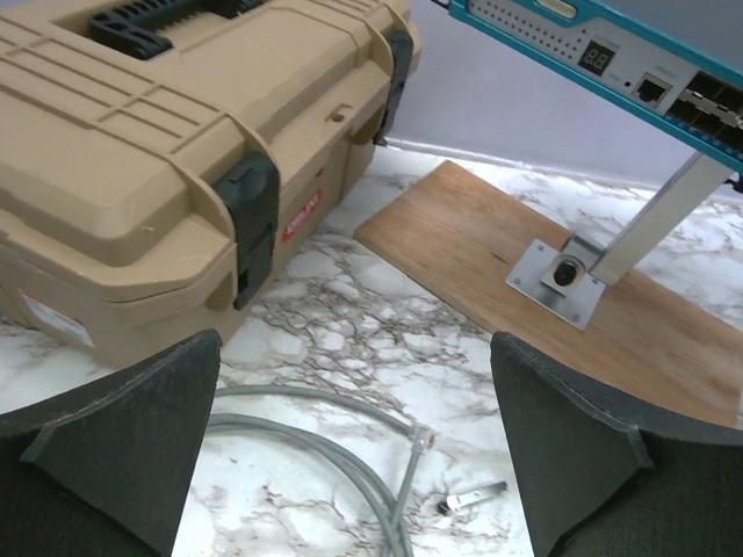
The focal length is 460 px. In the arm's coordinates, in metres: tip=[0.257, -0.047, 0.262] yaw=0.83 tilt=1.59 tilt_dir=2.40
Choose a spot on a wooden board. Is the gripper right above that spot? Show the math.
Wooden board: pixel (455, 232)
Spot straight below the gripper: (300, 529)
Error right in the image ≈ 0.154 m
Error up in the image ≈ 0.331 m
Image right, in the arm's axes = (cos(yaw), sin(yaw)) = (cos(0.83), sin(0.83)) = (0.675, 0.738)
Image up, in the arm's axes = (-sin(yaw), cos(yaw)) = (-0.738, 0.675)
Move = error right × image right + error up × image up = 0.154 × (0.675, 0.738) + 0.331 × (-0.738, 0.675) = (-0.140, 0.337) m
Goal = tip + move = (0.257, -0.047) + (-0.140, 0.337) = (0.117, 0.290) m
Length of the move = √((-0.140)² + 0.337²) = 0.365 m
Lined up (within 0.02 m)? 0.365 ≥ 0.02, so no
